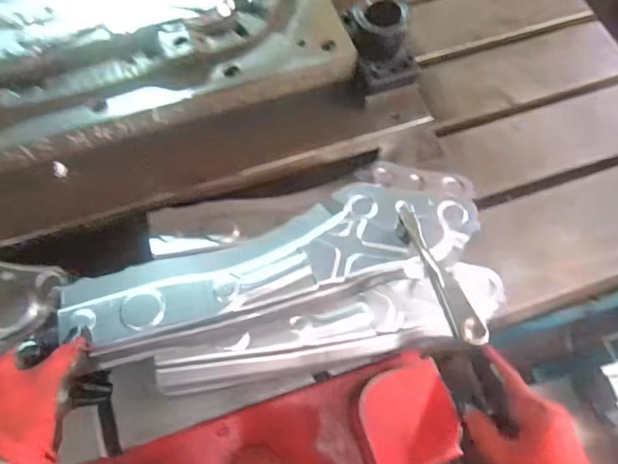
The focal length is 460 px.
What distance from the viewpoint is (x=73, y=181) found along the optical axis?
0.59 m

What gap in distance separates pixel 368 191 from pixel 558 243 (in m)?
0.41

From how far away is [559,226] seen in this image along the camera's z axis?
77.0cm

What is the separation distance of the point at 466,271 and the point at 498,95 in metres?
0.39

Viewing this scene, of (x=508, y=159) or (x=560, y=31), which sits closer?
(x=508, y=159)

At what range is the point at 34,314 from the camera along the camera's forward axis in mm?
496

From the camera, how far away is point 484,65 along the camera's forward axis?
0.88 meters

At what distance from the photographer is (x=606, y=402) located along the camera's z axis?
3.299 ft

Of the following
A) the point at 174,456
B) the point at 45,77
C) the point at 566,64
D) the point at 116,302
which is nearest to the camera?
the point at 116,302

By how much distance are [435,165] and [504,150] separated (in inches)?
4.88

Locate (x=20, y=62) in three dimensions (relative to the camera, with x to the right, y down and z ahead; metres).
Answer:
(-0.329, -0.191, 0.527)

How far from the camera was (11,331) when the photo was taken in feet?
1.62

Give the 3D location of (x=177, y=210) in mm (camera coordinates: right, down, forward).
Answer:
(-167, -26, 577)

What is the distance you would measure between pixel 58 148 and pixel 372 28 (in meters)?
0.40

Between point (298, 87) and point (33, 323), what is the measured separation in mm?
417

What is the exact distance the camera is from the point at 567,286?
727 millimetres

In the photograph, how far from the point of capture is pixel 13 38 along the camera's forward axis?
1.778ft

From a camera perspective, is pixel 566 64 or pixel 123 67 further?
pixel 566 64

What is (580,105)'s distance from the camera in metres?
0.85

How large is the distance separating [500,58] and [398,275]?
2.012 feet

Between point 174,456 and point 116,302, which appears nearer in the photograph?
point 116,302

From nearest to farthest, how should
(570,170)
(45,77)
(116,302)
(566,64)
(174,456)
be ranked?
(116,302) → (45,77) → (174,456) → (570,170) → (566,64)

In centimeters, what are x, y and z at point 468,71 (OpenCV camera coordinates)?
(28.8, -28.7, 87.4)
